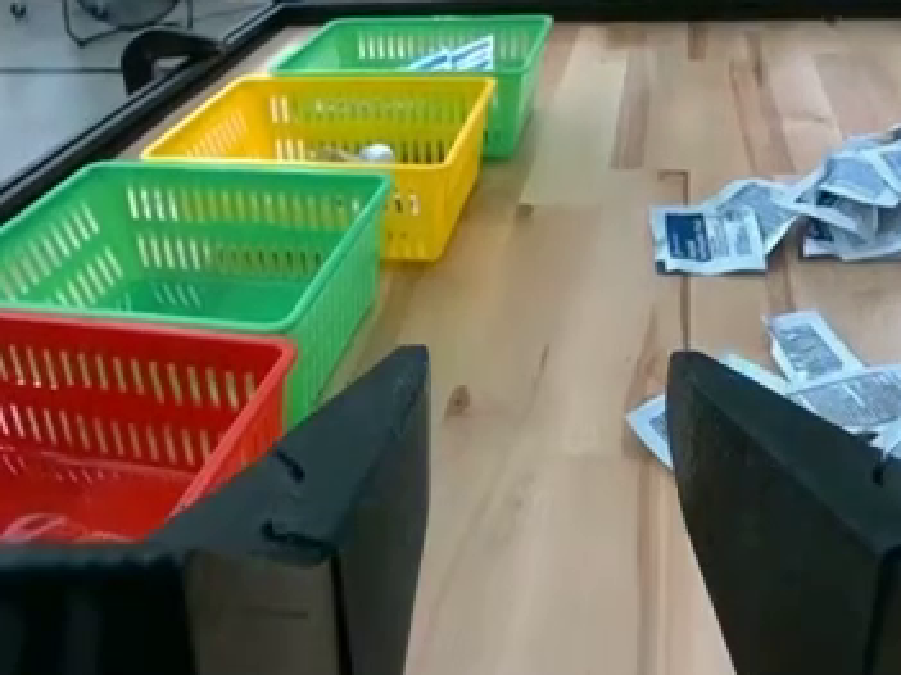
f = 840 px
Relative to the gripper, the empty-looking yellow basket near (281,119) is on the left.
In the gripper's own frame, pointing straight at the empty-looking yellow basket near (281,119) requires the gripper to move down.
